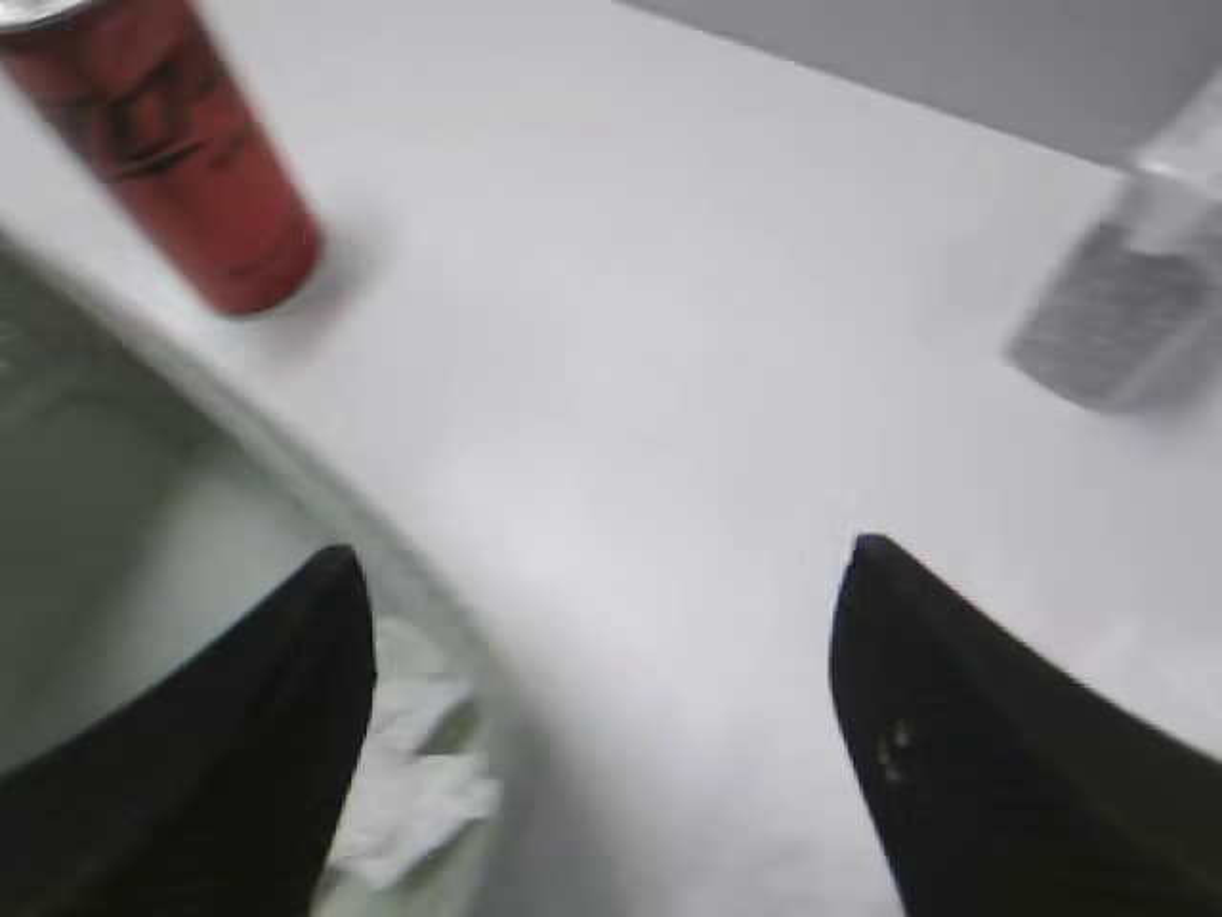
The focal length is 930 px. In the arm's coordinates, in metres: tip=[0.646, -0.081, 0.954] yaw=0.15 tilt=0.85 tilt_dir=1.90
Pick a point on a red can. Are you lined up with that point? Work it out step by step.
Red can: pixel (184, 153)
Where the gripper would land, going straight down: (712, 735)
Gap right in the image ≈ -0.127 m
Gap up in the image ≈ 0.147 m
Image right, in the arm's axes = (cos(yaw), sin(yaw)) = (cos(0.15), sin(0.15)) = (0.989, 0.149)
Image up, in the arm's axes = (-sin(yaw), cos(yaw)) = (-0.149, 0.989)
Move = gap right × image right + gap up × image up = -0.127 × (0.989, 0.149) + 0.147 × (-0.149, 0.989) = (-0.148, 0.126) m
New position = tip + move = (0.646, -0.081) + (-0.148, 0.126) = (0.498, 0.045) m
Length of the move = √((-0.148)² + 0.126²) = 0.194 m
Lined up (within 0.02 m)? 0.194 ≥ 0.02, so no
